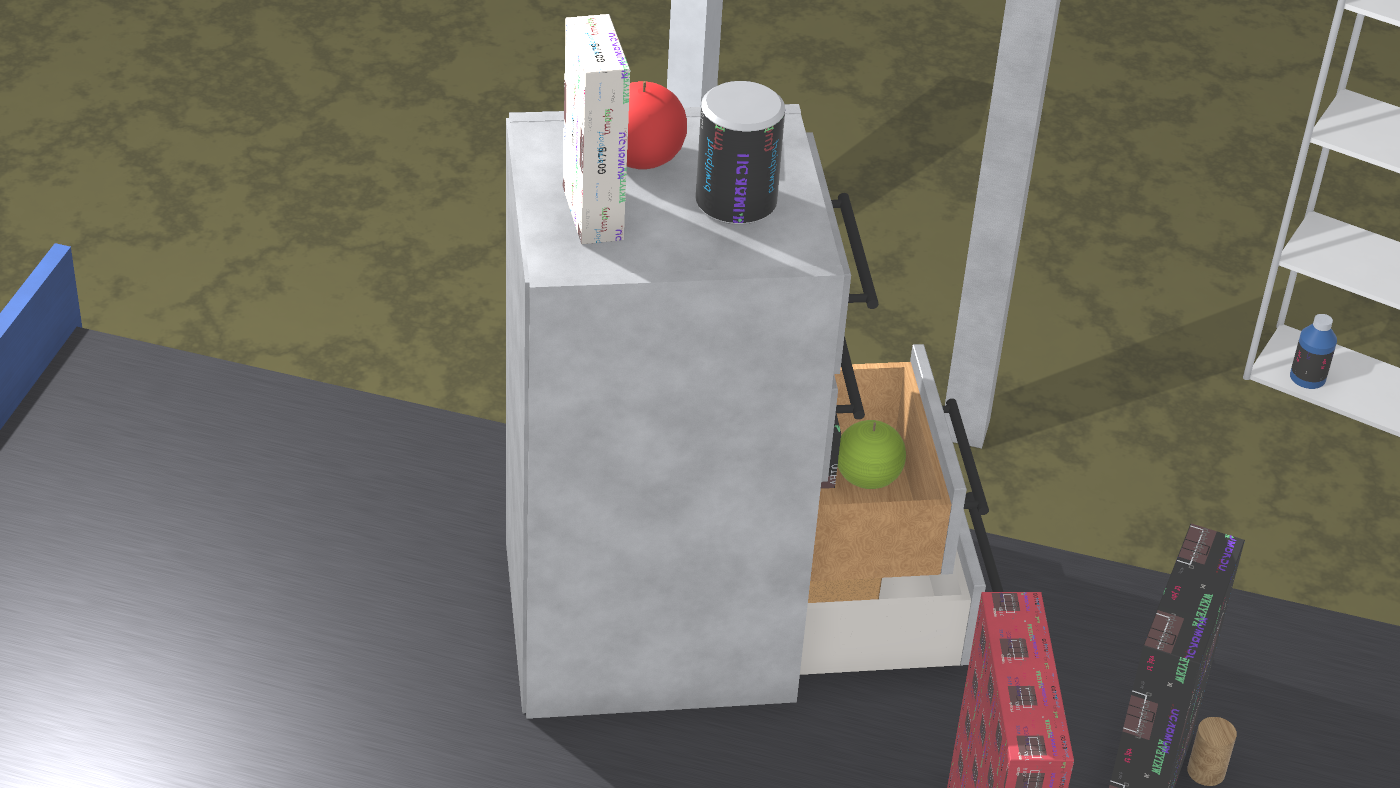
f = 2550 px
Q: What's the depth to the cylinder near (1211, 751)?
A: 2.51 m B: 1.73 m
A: A: 2.51 m
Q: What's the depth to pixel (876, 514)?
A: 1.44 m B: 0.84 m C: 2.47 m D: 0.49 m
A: C: 2.47 m
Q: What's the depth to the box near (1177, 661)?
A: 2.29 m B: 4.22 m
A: A: 2.29 m
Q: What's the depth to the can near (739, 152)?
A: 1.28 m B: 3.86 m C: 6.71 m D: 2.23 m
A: D: 2.23 m
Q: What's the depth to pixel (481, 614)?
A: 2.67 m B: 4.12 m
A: A: 2.67 m
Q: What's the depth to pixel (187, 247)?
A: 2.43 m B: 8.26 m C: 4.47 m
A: C: 4.47 m
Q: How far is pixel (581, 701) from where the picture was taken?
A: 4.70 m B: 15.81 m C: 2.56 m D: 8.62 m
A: C: 2.56 m
